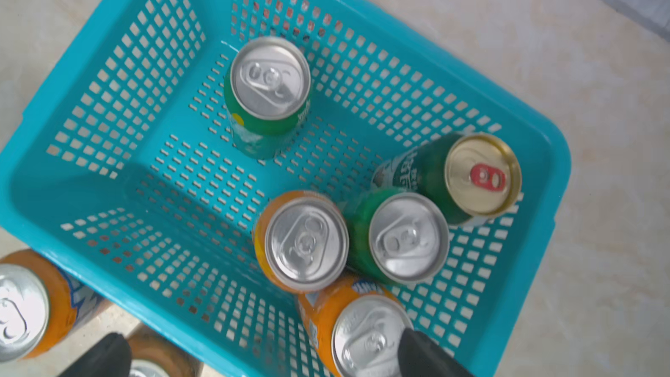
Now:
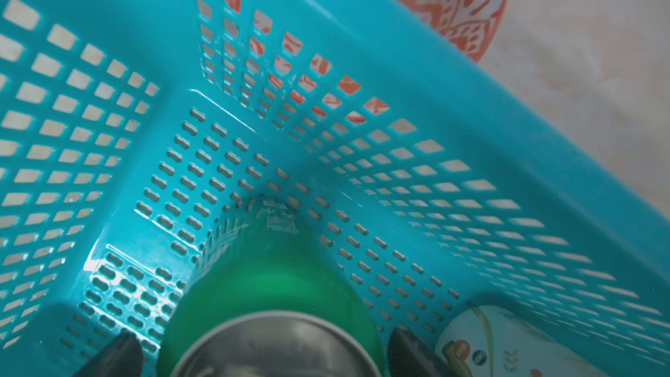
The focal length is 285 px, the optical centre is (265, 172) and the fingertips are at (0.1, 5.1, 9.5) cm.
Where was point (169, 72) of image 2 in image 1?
[212, 29]
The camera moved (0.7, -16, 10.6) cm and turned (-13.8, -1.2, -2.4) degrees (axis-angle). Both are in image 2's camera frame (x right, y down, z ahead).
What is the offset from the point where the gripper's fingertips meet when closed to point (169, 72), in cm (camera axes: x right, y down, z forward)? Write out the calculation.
In image 1: (212, 29)
Lens distortion: small, but non-square pixels can throw off triangulation
Depth ≈ 14.9 cm
Right of the camera ≈ -5.1 cm
Down from the camera ≈ -4.9 cm
From the fingertips = (right, down, depth) − fingertips = (-5.1, -4.9, 14.9) − (0.1, 5.1, 9.5) = (-5.2, -10.0, 5.4) cm
Between the fingers? no
